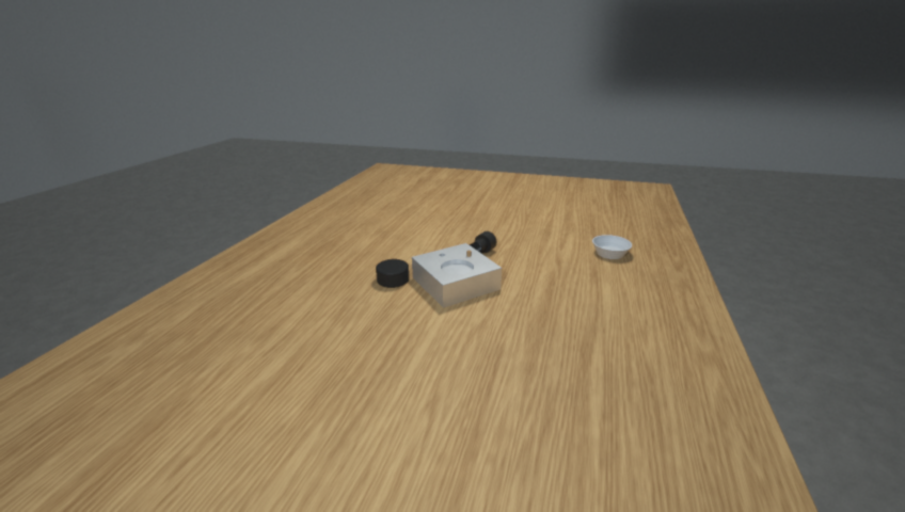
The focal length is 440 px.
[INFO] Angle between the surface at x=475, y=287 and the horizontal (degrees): 90
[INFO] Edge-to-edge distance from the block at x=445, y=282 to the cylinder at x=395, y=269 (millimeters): 5
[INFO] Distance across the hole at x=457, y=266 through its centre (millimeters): 44
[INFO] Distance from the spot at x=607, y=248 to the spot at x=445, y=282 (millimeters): 299
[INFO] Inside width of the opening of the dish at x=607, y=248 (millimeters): 54
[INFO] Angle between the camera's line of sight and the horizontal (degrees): 26
